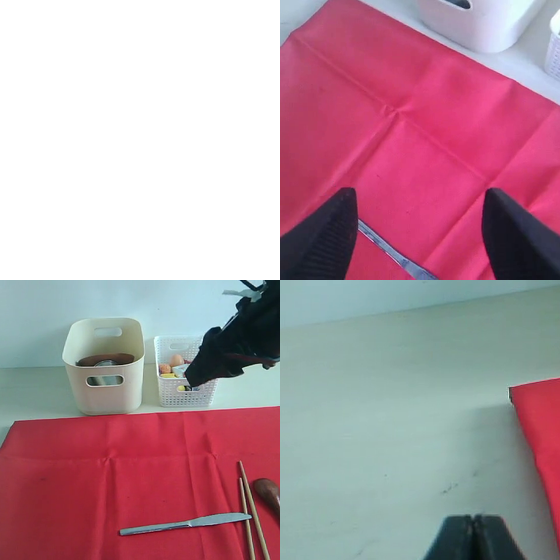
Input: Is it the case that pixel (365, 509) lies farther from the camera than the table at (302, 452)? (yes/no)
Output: no
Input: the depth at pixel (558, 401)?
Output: It's roughly 40.3 centimetres from the lens.
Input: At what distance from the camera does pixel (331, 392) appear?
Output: Maybe 52.6 centimetres.
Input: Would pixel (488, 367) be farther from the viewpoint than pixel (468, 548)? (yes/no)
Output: yes
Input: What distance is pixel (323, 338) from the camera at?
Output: Roughly 63.7 centimetres.
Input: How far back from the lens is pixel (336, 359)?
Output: Its depth is about 58.4 centimetres.
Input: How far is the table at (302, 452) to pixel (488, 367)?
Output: Looks like 19.7 centimetres.
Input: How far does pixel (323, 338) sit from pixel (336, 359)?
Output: They're about 6.7 centimetres apart.
